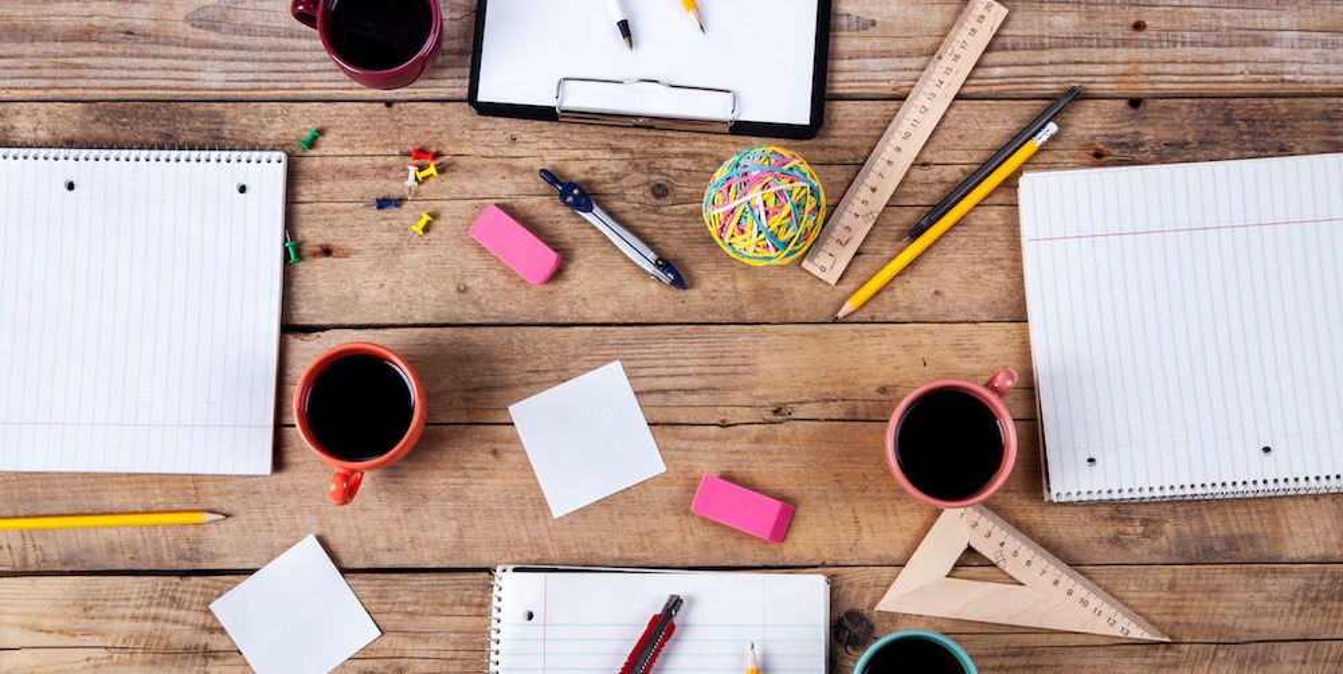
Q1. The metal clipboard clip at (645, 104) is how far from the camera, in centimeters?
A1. approximately 79.0 centimeters

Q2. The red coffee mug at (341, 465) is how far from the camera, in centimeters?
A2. approximately 72.4 centimeters

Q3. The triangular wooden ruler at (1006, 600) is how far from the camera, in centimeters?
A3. approximately 78.2 centimeters

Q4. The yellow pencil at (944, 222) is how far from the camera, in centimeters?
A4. approximately 79.2 centimeters

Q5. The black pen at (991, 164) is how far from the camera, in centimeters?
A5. approximately 79.8 centimeters

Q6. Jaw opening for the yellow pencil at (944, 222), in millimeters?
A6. approximately 9 millimeters

